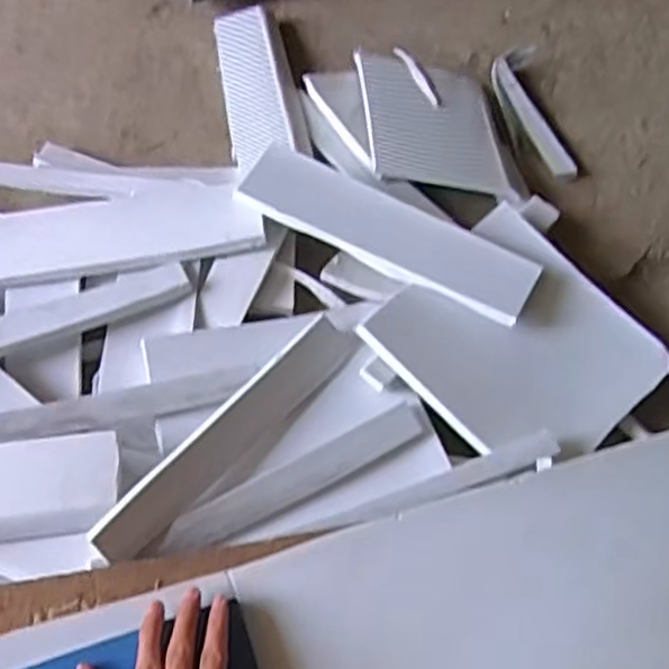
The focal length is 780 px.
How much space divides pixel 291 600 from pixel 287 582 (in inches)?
0.48

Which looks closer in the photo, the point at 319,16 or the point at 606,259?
the point at 606,259

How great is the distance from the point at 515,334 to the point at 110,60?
0.59 meters

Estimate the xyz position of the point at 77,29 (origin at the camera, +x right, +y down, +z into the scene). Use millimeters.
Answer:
(-313, -369, 956)

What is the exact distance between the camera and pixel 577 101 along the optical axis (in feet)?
3.05

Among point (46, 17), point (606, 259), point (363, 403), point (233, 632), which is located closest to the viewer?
point (233, 632)

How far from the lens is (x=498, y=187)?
31.90 inches

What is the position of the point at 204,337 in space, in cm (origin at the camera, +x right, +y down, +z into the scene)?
(-11.6, 0.4, 68.7)

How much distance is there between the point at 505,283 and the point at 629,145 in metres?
0.30

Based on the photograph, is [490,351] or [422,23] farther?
[422,23]

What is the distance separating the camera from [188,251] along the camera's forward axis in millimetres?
727

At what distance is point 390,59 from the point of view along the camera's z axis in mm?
898

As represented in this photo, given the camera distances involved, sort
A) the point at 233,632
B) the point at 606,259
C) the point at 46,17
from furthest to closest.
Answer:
1. the point at 46,17
2. the point at 606,259
3. the point at 233,632

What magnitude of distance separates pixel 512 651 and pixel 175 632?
21.8cm

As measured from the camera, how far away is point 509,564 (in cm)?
52.8

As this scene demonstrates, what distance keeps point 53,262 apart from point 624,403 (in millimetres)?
536

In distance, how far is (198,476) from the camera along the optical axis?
59.0cm

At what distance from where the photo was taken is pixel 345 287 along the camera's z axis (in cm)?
74.3

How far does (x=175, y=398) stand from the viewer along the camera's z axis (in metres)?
0.65

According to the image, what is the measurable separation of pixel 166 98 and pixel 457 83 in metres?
0.33

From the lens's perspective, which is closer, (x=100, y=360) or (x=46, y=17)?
(x=100, y=360)

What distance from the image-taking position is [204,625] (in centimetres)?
48.2

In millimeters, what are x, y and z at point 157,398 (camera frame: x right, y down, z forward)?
(-150, 55, 651)
